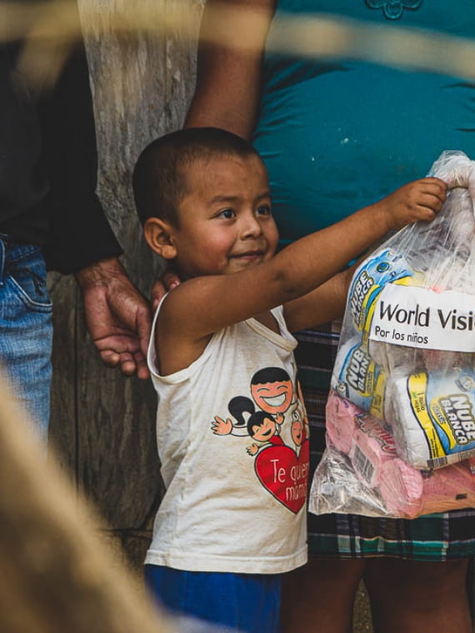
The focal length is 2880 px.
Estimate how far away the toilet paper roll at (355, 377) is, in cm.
323.7
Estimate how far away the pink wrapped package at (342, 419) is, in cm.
327.3
